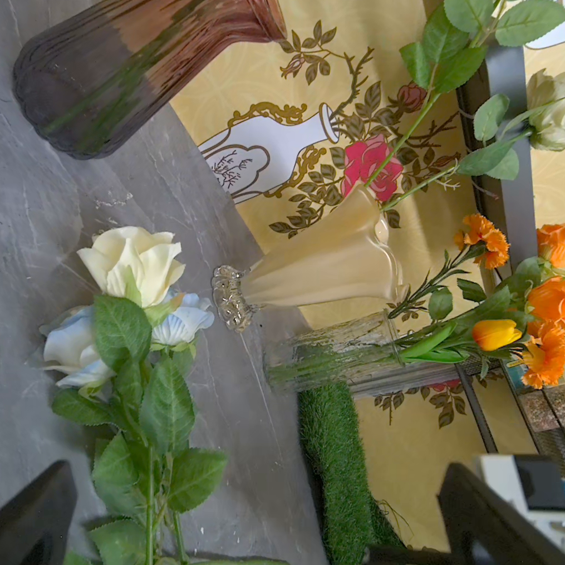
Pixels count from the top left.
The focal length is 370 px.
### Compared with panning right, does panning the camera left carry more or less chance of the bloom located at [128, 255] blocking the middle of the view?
more

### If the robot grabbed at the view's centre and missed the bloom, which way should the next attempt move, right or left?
left

